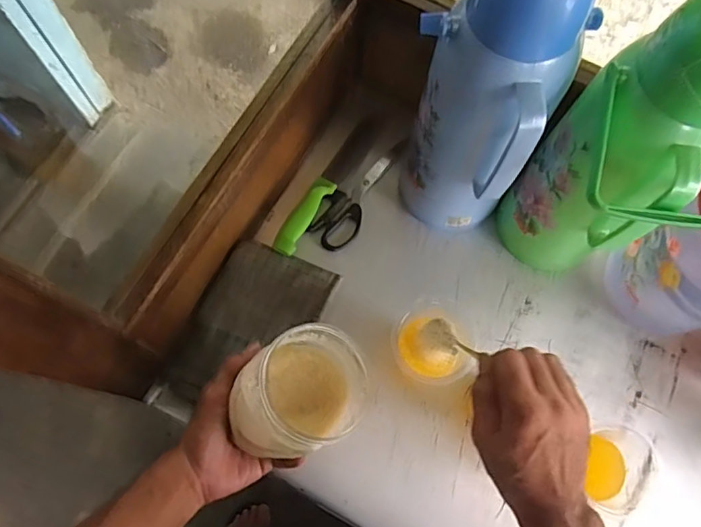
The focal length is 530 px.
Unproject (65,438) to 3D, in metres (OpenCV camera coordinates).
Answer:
(-0.779, 0.480, 1.462)

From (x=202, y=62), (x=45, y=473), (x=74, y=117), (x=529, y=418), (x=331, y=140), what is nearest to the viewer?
(x=529, y=418)

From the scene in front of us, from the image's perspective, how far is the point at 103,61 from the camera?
6.159 ft

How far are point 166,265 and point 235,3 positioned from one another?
1848 millimetres

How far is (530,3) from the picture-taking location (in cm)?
39.3

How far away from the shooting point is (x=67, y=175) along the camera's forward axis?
1.748 metres

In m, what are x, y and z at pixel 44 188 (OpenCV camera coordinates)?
(-0.978, -0.240, 1.724)

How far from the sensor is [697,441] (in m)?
0.639

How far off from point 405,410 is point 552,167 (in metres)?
0.323

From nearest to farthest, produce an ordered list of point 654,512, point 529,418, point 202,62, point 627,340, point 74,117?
point 529,418, point 654,512, point 627,340, point 74,117, point 202,62

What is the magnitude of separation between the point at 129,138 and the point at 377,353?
1487 mm

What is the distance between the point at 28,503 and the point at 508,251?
4.775ft

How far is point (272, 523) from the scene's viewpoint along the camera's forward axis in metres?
1.348

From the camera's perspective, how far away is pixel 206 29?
6.595 ft

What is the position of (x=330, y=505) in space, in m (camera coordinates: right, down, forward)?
(-0.023, 0.277, 0.604)

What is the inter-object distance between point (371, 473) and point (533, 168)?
0.398 meters

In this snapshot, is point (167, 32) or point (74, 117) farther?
point (167, 32)

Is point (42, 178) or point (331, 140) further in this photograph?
point (42, 178)

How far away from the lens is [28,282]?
336 mm

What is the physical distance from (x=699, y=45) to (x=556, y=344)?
39.4 centimetres

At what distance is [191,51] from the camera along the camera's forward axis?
77.91 inches

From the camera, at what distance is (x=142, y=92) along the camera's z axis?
1.863 meters

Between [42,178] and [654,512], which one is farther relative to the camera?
[42,178]
